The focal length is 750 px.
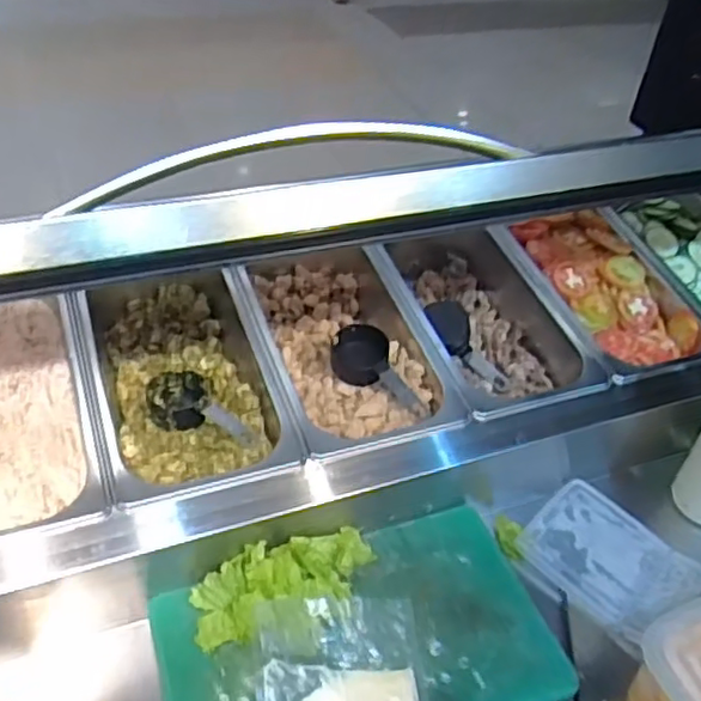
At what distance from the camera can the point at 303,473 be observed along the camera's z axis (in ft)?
2.262

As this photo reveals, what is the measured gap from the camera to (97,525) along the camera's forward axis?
630mm

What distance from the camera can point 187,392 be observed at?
802 millimetres

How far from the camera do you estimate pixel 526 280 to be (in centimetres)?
92.0

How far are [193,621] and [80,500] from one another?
0.142 metres

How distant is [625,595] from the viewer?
734mm

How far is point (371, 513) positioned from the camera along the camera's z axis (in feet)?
2.391

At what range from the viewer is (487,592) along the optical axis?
0.692 metres

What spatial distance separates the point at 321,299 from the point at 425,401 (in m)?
0.208

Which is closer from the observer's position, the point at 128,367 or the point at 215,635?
the point at 215,635

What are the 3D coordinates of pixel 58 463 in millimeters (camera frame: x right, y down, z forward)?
(-259, 100, 660)

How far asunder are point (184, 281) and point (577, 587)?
53.9 centimetres

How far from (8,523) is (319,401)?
1.011 ft

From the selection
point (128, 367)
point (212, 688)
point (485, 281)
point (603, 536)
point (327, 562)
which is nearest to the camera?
point (212, 688)

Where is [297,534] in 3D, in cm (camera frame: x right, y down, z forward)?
(-4.9, 17.0, 69.0)

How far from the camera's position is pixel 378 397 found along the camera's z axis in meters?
0.774

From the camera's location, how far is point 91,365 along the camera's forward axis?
737 mm

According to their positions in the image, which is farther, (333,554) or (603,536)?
(603,536)

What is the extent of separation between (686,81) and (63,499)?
1.027 meters

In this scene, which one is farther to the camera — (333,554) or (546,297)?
(546,297)

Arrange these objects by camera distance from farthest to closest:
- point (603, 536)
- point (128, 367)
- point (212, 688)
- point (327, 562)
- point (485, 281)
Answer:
point (485, 281)
point (128, 367)
point (603, 536)
point (327, 562)
point (212, 688)

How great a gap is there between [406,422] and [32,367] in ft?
1.226

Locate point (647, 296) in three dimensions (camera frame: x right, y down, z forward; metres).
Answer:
(0.377, -0.069, 0.947)
